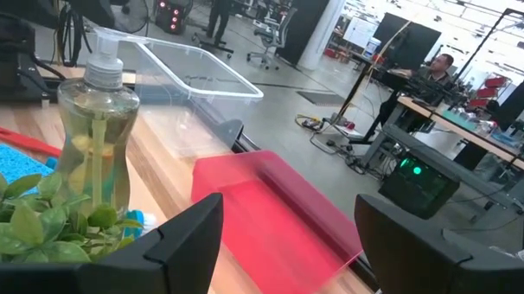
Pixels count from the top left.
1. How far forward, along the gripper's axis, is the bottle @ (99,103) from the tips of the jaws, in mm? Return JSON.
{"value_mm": 134}
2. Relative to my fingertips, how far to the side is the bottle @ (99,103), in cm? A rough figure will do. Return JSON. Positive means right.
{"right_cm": -15}
